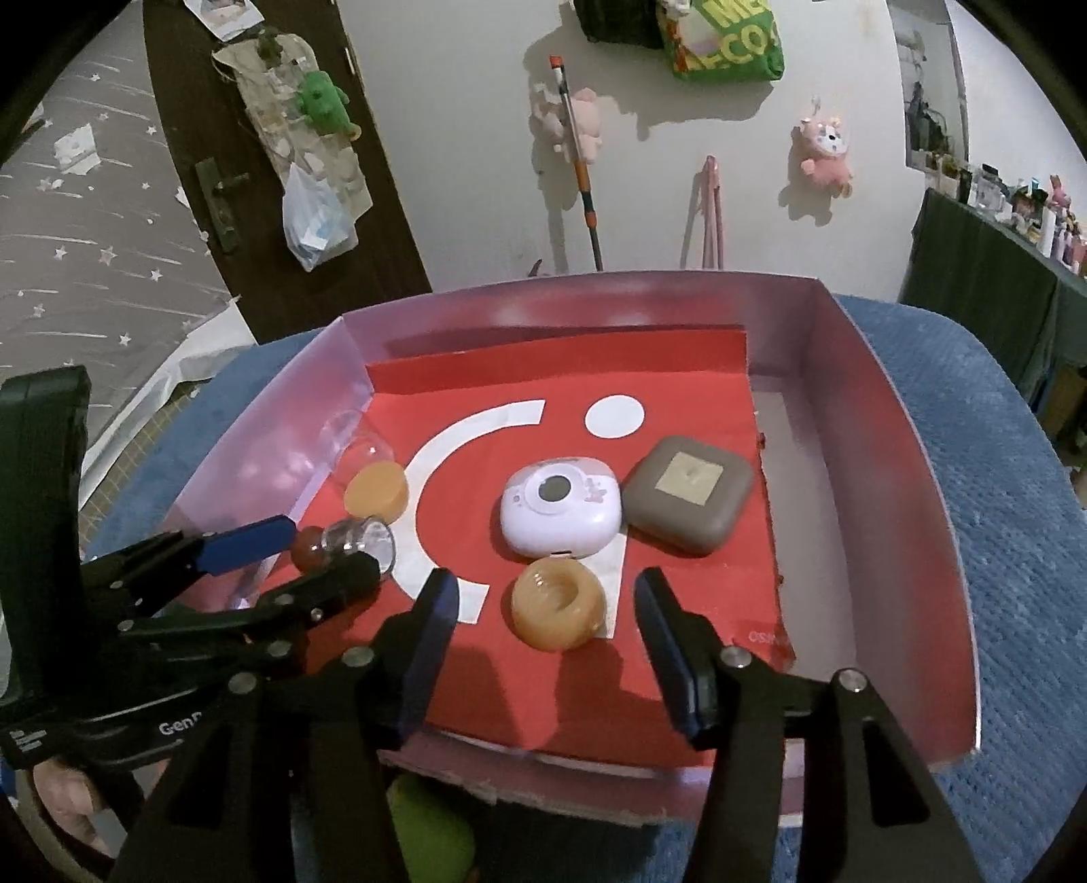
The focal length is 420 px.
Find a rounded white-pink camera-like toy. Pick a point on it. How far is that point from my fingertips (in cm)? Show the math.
Where the fingertips would meet: at (548, 586), depth ≈ 12.9 cm
Rounded white-pink camera-like toy: at (560, 507), depth ≈ 16.3 cm
Forward = object depth − fingertip depth = 16.3 − 12.9 = 3.4 cm
Right of the fingertips ≈ 0.5 cm
Down from the fingertips ≈ -2.2 cm
Total distance = √(forward² + right² + down²) = √(3.4² + 0.5² + (-2.2)²) = 4.1 cm
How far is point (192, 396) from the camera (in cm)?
59.3
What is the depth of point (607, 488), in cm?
16.7
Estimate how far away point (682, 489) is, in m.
0.16
